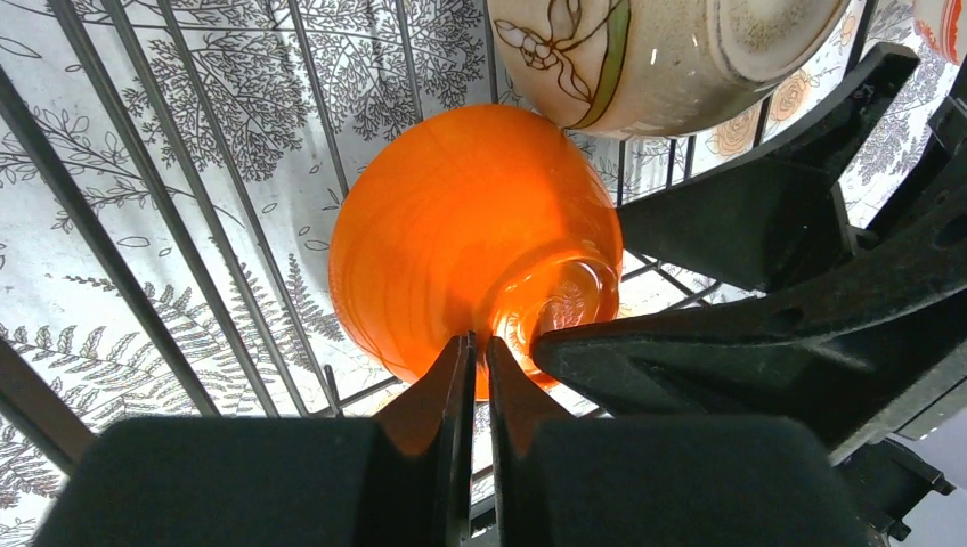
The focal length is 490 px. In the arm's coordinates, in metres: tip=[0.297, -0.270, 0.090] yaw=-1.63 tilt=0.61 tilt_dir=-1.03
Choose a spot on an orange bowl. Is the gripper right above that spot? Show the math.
Orange bowl: at (474, 250)
Where the gripper would land: (476, 337)
Gap right in the picture ≈ 0.007 m
Gap up in the picture ≈ 0.023 m
Picture right, in the arm's axes = (cos(yaw), sin(yaw)) = (cos(-1.63), sin(-1.63)) = (-0.059, -0.998)
Picture up, in the arm's axes = (-sin(yaw), cos(yaw)) = (0.998, -0.059)
Move = gap right · picture right + gap up · picture up = 0.007 · (-0.059, -0.998) + 0.023 · (0.998, -0.059) = (0.023, -0.008) m
New position = tip + move = (0.297, -0.270) + (0.023, -0.008) = (0.320, -0.278) m
Distance to move = √(0.023² + (-0.008)²) = 0.024 m
Lined up (within 0.02 m)? 0.024 ≥ 0.02, so no
